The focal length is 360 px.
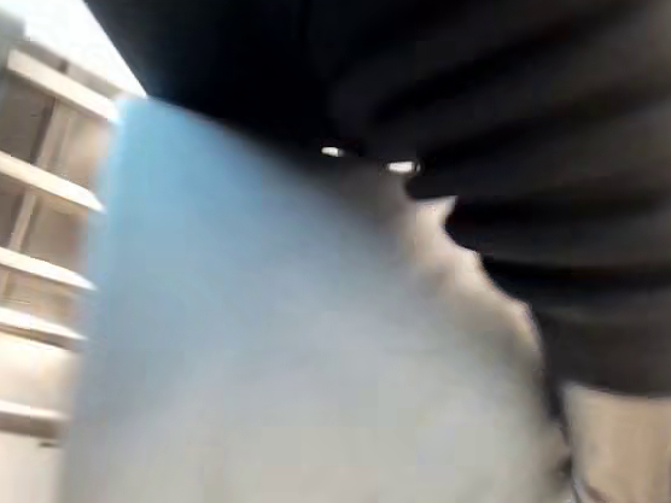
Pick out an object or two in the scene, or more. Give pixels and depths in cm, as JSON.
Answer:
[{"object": "cup", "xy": [255, 375], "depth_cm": 7.6}]

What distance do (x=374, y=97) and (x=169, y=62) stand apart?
0.046 meters

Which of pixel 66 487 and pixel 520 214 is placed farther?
pixel 520 214

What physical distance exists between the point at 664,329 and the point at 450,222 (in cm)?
5.0

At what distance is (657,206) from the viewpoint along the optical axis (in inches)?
2.60

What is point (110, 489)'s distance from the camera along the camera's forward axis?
0.234ft

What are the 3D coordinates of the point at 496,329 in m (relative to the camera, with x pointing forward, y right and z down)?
(0.095, 0.043, 0.021)

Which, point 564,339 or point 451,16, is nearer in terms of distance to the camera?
point 451,16

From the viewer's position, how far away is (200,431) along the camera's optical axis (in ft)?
0.207

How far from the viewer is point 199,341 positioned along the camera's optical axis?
3.13 inches

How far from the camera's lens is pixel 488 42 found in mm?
61

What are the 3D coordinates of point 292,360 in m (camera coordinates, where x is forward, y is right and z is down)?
(0.068, -0.008, 0.020)

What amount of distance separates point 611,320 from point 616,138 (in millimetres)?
39

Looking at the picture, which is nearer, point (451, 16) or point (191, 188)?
point (451, 16)

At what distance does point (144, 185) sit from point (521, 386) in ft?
0.344

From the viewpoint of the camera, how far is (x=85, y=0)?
0.065 metres

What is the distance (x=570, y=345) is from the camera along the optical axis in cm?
8.4

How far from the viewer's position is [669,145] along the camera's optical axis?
0.200 ft
